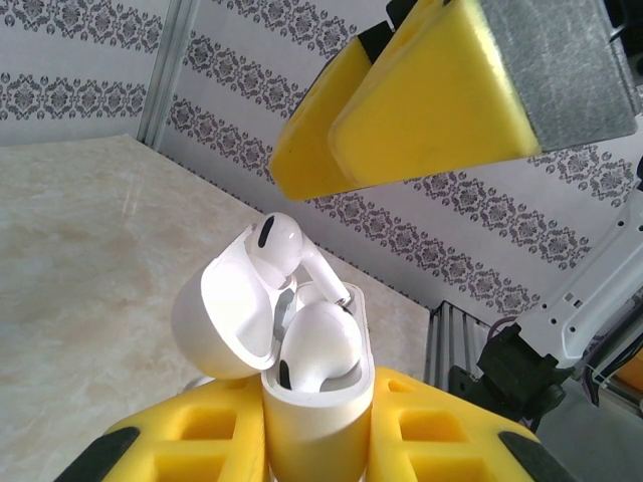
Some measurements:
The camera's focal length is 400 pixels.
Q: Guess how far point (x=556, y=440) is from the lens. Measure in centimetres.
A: 56 centimeters.
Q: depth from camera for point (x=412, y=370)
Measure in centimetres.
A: 56 centimeters.
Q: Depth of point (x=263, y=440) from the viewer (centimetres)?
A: 7 centimeters.
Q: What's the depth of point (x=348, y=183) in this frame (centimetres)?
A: 14 centimeters.
